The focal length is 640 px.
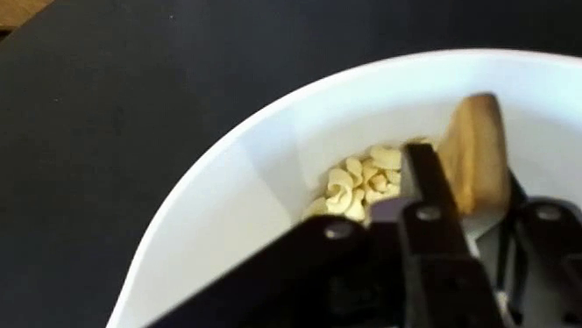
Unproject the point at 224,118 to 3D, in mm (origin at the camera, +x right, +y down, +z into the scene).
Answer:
(-43, -30, 428)

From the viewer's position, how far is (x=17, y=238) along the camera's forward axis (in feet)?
1.576

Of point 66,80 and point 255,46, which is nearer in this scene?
point 255,46

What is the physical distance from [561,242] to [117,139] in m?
0.374

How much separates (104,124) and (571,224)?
0.377 metres

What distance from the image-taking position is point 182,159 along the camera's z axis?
1.441 ft

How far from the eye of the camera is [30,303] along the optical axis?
48.6 centimetres

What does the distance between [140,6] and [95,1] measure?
0.032m

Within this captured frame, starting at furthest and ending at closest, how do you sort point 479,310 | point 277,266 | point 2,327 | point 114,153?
point 2,327 > point 114,153 > point 277,266 > point 479,310

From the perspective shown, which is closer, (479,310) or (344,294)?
(479,310)

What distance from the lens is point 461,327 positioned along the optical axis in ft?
0.288

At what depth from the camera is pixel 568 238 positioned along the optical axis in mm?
116

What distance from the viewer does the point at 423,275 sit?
0.322 feet

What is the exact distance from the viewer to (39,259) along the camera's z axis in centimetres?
47.8

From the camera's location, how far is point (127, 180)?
1.482ft

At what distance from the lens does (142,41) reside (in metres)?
0.434

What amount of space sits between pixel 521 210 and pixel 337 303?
1.67 inches

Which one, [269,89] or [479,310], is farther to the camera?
[269,89]

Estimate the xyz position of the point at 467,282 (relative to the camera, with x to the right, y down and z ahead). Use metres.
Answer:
(0.027, 0.018, 0.096)

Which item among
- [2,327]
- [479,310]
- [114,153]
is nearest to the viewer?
[479,310]

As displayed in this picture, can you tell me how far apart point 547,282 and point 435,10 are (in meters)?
0.301

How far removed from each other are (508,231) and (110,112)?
361 millimetres

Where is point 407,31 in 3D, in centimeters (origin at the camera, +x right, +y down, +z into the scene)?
(7.2, -8.2, 38.9)
